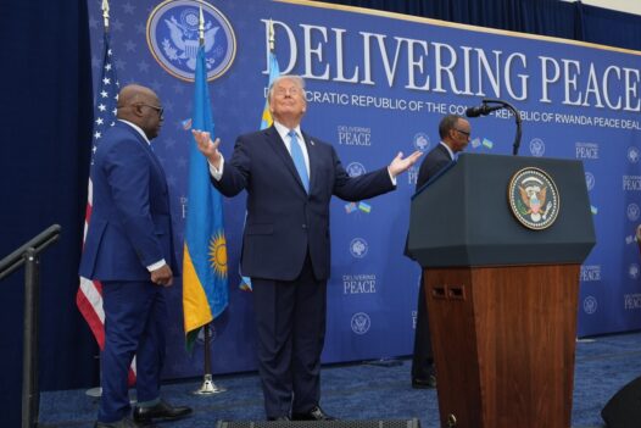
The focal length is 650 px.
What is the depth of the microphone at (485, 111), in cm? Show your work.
Edge pixels: (466, 109), (519, 152)
Real size parallel to the image plane ≈ 31.8 cm
Size in pixels = √((519 − 466)² + (152 − 109)²) = 68 px
Distance from the camera = focal length × real size / size in pixels = 650 × 31.8 / 68 = 304.0 cm
